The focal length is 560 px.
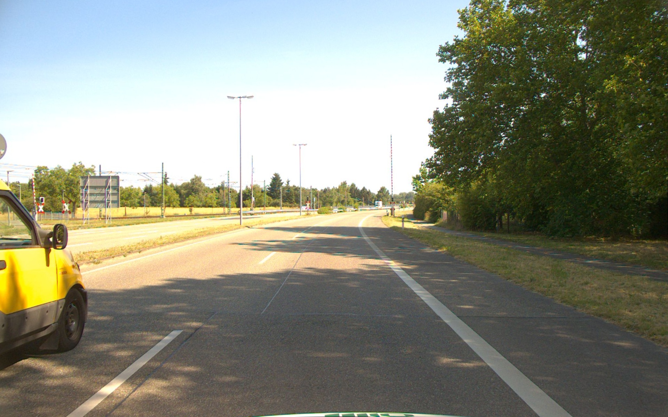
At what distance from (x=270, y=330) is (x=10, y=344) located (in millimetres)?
2978

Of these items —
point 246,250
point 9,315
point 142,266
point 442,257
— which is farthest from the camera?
point 246,250

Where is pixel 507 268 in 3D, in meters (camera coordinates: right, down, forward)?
(4.16, 1.51, 13.90)

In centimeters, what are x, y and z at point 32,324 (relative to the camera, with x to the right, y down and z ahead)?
(-281, 104, 514)

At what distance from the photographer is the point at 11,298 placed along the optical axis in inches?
182

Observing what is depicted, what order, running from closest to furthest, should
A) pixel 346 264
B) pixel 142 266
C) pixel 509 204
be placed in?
pixel 142 266 → pixel 346 264 → pixel 509 204

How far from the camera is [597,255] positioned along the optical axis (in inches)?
840

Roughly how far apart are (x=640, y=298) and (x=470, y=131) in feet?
74.5

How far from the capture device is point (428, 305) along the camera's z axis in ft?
28.8

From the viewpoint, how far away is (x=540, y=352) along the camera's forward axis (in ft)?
19.6

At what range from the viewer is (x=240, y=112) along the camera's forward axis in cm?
4548

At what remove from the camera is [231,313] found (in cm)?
800

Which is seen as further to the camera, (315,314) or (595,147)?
(595,147)

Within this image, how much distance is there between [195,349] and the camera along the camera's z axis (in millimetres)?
6062

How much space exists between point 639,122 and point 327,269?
11607 mm

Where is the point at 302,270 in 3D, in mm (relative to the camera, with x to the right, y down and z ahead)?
(-890, 1495, 13363)

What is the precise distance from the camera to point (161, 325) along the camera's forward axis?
7267 millimetres

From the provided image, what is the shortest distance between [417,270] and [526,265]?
136 inches

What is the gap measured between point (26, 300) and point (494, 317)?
5805mm

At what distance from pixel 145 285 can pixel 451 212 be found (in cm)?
4650

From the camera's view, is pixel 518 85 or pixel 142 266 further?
pixel 518 85

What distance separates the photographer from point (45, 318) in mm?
5240
